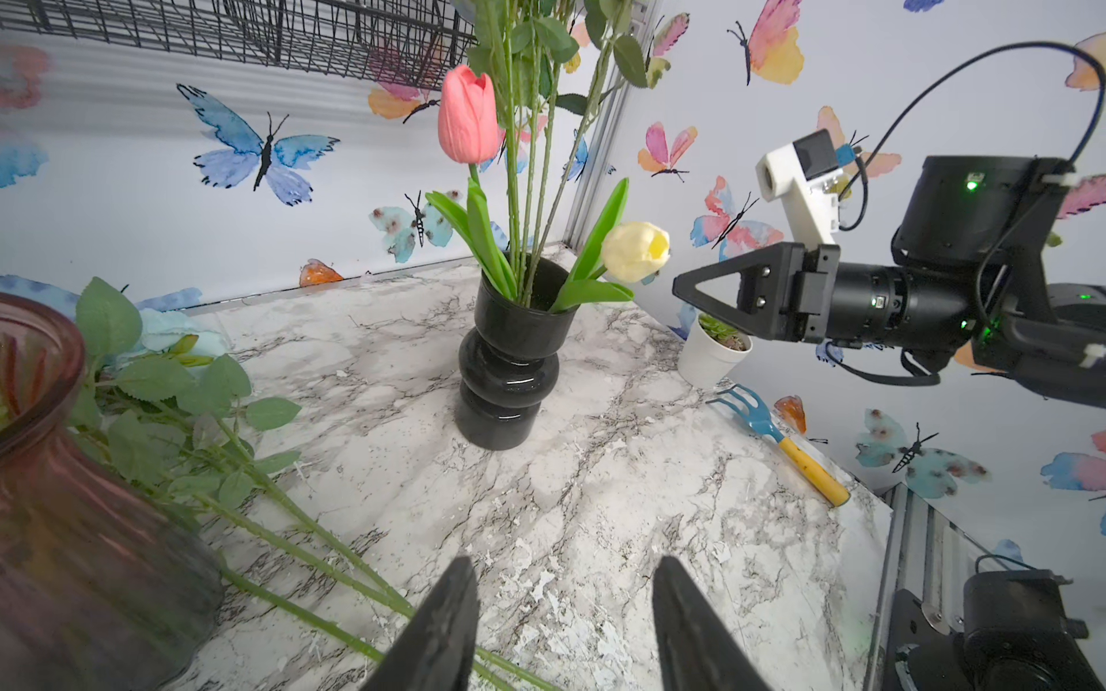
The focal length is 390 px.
Q: is the cream tulip at <634, 251> thinner than 9 cm across
A. No
B. Yes
A: B
Q: Pick the farther one: the desk at <598, 508> or the blue-and-yellow hand rake at <778, 439>.
A. the blue-and-yellow hand rake
B. the desk
A: A
Q: So how far is the pale blue bloom at <170, 329> from the cream tulip at <634, 251>?
A. 41.0 cm
B. 58.7 cm
A: A
Q: Can you see whether the pale blue bloom at <170, 329> or the cream tulip at <634, 251> is farther from the camera?
A. the cream tulip
B. the pale blue bloom
A: B
